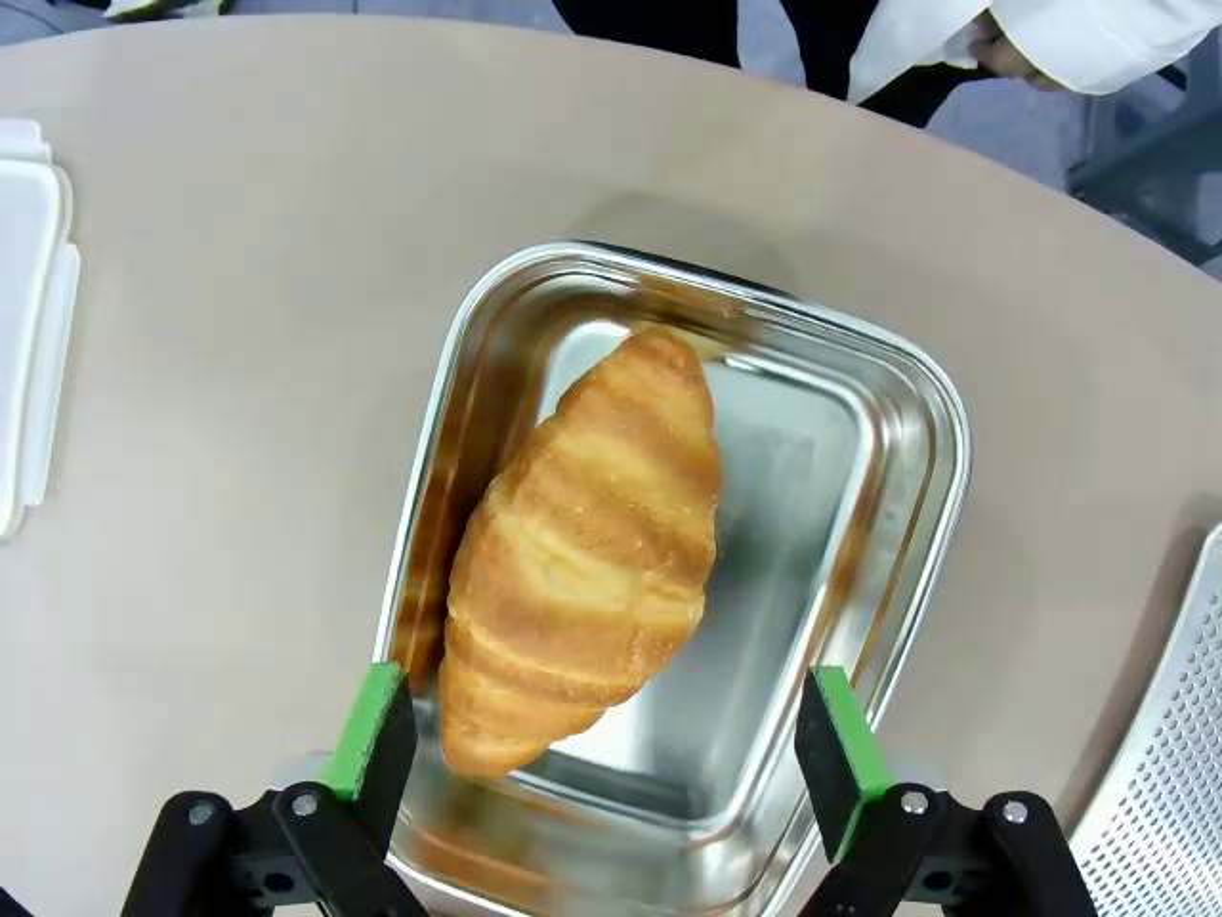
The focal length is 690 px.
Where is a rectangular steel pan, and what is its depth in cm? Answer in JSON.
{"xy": [863, 575], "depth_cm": 18.5}
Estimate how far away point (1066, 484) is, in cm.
19.3
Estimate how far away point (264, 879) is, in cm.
8.0
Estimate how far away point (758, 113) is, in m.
0.189
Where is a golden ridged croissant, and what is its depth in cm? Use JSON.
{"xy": [583, 545], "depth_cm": 16.9}
